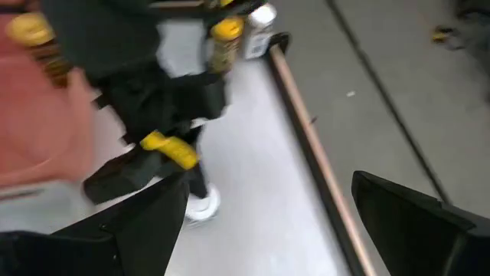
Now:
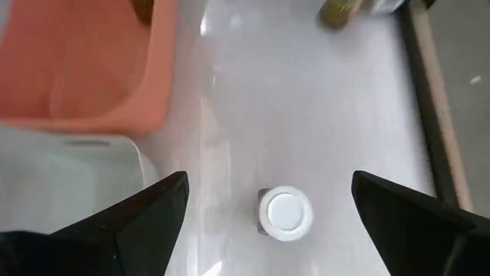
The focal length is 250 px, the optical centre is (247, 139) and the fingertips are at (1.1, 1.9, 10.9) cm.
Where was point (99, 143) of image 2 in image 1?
[30, 193]
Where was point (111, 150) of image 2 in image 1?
[43, 199]
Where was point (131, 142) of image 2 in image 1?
[64, 188]
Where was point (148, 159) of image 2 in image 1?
[80, 202]
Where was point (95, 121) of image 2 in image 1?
[26, 173]
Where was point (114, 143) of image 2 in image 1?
[46, 191]
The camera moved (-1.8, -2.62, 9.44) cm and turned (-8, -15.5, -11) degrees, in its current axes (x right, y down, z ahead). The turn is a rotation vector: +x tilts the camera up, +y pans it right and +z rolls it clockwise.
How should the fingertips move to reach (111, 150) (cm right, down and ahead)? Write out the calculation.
In image 1: (43, 199)
Lens distortion: small, but the parallax is too slight for a reliable depth
Estimated depth ≈ 26.8 cm
Right of the camera = (x - centre x) * depth / focal length = (111 - 247) * 26.8 / 250 = -14.6 cm
Down from the camera = (y - centre y) * depth / focal length = (150 - 139) * 26.8 / 250 = 1.2 cm
Offset = (right, down, depth) - fingertips = (-14.6, 1.2, 26.8) - (1.1, 1.9, 10.9) = (-15.7, -0.7, 15.9) cm
Is that point where the fingertips would close? no
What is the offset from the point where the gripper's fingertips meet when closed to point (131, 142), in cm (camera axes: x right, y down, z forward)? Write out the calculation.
In image 1: (64, 188)
Lens distortion: small, but the parallax is too slight for a reliable depth
Estimated depth ≈ 25.1 cm
Right of the camera = (x - centre x) * depth / focal length = (131 - 247) * 25.1 / 250 = -11.6 cm
Down from the camera = (y - centre y) * depth / focal length = (142 - 139) * 25.1 / 250 = 0.3 cm
Offset = (right, down, depth) - fingertips = (-11.6, 0.3, 25.1) - (1.1, 1.9, 10.9) = (-12.7, -1.6, 14.2) cm
Is that point where the fingertips would close? no
